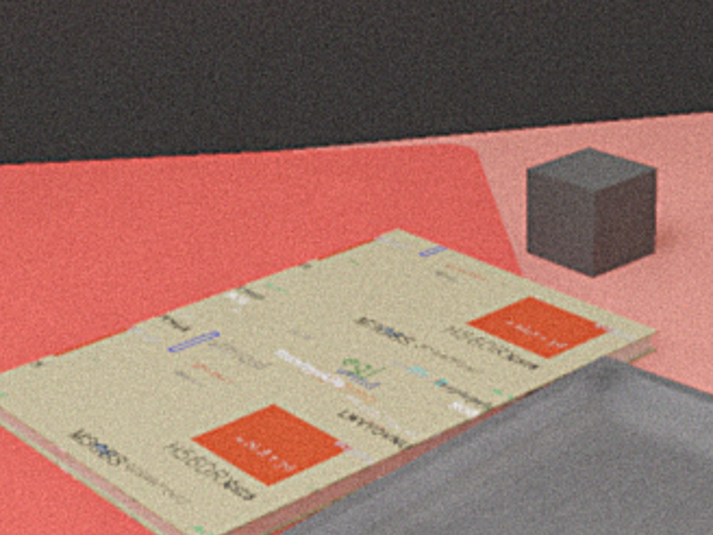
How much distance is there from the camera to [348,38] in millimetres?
1051

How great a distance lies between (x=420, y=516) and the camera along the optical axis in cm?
55.2

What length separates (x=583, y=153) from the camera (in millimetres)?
761

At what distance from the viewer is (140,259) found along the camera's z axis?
30.22 inches

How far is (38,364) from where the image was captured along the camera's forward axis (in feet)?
2.13

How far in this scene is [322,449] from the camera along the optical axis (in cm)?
58.3

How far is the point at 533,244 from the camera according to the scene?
756 mm
